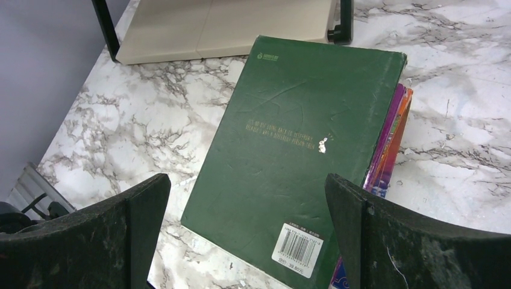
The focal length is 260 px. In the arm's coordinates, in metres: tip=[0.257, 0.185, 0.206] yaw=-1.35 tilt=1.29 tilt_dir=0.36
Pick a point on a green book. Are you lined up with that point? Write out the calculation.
Green book: pixel (300, 127)
Going straight down, the gripper lands at: (293, 202)
Offset right in the image ≈ 0.014 m
Offset up in the image ≈ 0.066 m
Image right, in the arm's axes = (cos(yaw), sin(yaw)) = (cos(-1.35), sin(-1.35)) = (0.219, -0.976)
Image up, in the arm's axes = (-sin(yaw), cos(yaw)) = (0.976, 0.219)
Move = offset right × image right + offset up × image up = 0.014 × (0.219, -0.976) + 0.066 × (0.976, 0.219) = (0.067, 0.001) m
New position = tip + move = (0.257, 0.185) + (0.067, 0.001) = (0.324, 0.186) m
Distance to move = √(0.067² + 0.001²) = 0.067 m
Lined up (within 0.02 m)? 0.067 ≥ 0.02, so no
